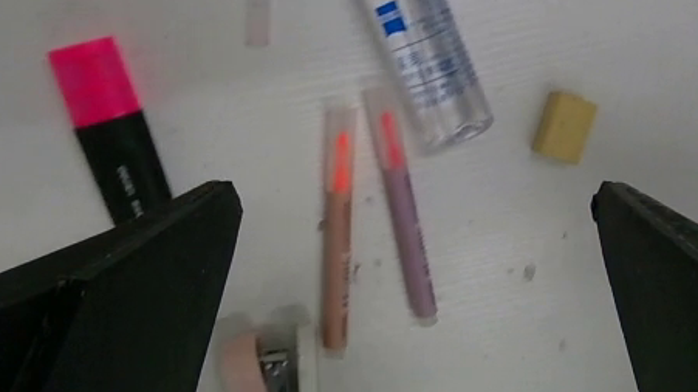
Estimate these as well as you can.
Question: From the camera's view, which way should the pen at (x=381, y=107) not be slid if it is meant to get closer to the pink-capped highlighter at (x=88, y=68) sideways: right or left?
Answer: right

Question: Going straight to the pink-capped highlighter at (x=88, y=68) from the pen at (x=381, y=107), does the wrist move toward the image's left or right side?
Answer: left

